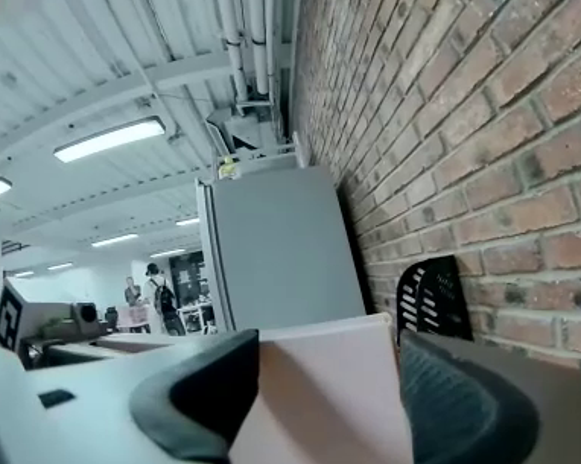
| farther from camera (pixel <165, 171> vs pixel <362, 52>) | pixel <165, 171> |
| depth of pixel <301, 110> (feet) | 4.9 |
| nearest pick (pixel <119, 165>, pixel <137, 224>) | pixel <119, 165> |
| d(pixel <165, 171>, pixel <301, 110>) (feet) | 8.5 |
| pixel <498, 193> to pixel <119, 165> dist (feet) | 12.2 |
| pixel <222, 206> depth estimate (feet) | 2.8 |
| pixel <498, 193> distance to camera (feet) | 0.8 |
